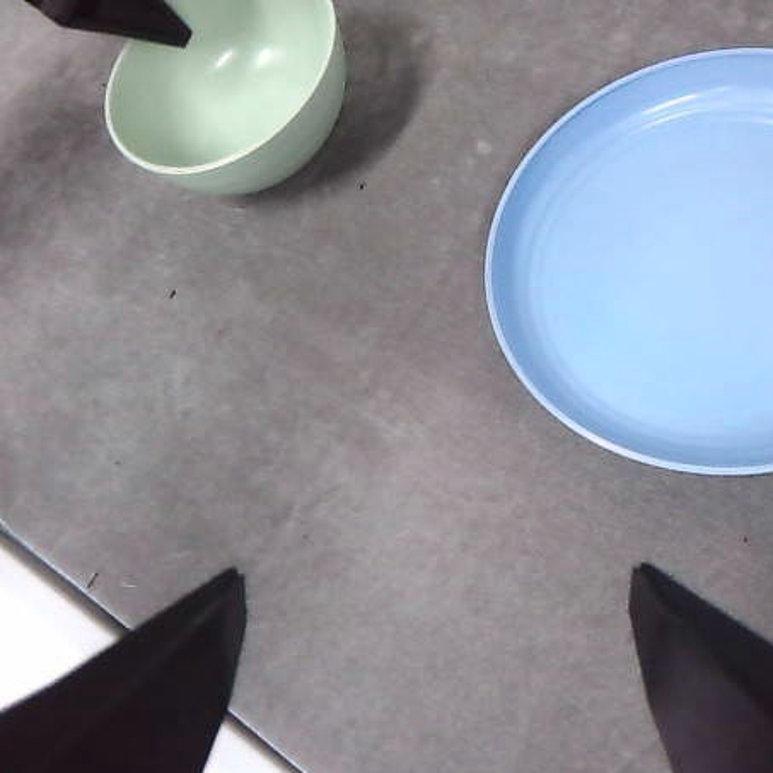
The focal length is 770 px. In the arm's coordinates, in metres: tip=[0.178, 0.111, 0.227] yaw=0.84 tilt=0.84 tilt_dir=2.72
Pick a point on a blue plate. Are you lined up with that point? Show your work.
Blue plate: pixel (729, 256)
Going straight down, the gripper lands at: (604, 688)
Error right in the image ≈ 0.070 m
Error up in the image ≈ 0.181 m
Image right, in the arm's axes = (cos(yaw), sin(yaw)) = (cos(0.84), sin(0.84)) = (0.667, 0.745)
Image up, in the arm's axes = (-sin(yaw), cos(yaw)) = (-0.745, 0.667)
Move = error right × image right + error up × image up = 0.070 × (0.667, 0.745) + 0.181 × (-0.745, 0.667) = (-0.088, 0.173) m
Target = tip + move = (0.178, 0.111) + (-0.088, 0.173) = (0.090, 0.284) m
Length of the move = √((-0.088)² + 0.173²) = 0.194 m
Lined up (within 0.02 m)? 0.194 ≥ 0.02, so no
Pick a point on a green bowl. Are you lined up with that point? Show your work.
Green bowl: pixel (227, 96)
Going straight down, the gripper lands at: (604, 688)
Error right in the image ≈ -0.186 m
Error up in the image ≈ 0.322 m
Image right, in the arm's axes = (cos(yaw), sin(yaw)) = (cos(0.84), sin(0.84)) = (0.667, 0.745)
Image up, in the arm's axes = (-sin(yaw), cos(yaw)) = (-0.745, 0.667)
Move = error right × image right + error up × image up = -0.186 × (0.667, 0.745) + 0.322 × (-0.745, 0.667) = (-0.364, 0.076) m
Target = tip + move = (0.178, 0.111) + (-0.364, 0.076) = (-0.186, 0.187) m
Length of the move = √((-0.364)² + 0.076²) = 0.372 m
Lined up (within 0.02 m)? 0.372 ≥ 0.02, so no
